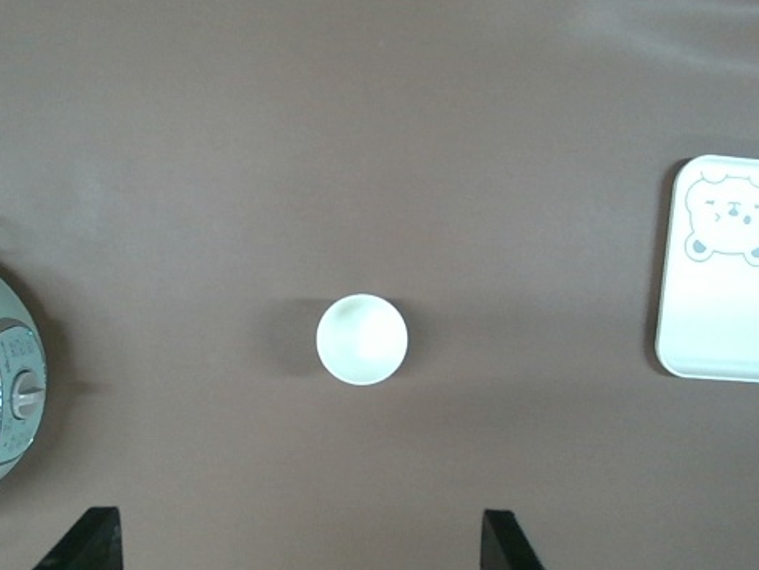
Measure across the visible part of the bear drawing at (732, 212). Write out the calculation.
Real size ≈ 7.7 cm
Opposite edges: (729, 252), (736, 175)
Size in pixels = √((736 − 729)² + (252 − 175)²) = 77 px
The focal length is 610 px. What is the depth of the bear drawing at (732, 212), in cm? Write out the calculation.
Depth = focal length × real size / size in pixels = 610 × 7.7 / 77 = 61.0 cm
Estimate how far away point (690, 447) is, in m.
0.63
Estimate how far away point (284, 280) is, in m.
0.59
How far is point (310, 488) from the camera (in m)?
0.61
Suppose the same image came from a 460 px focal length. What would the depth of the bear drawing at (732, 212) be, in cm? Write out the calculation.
Depth = focal length × real size / size in pixels = 460 × 7.7 / 77 = 46.0 cm
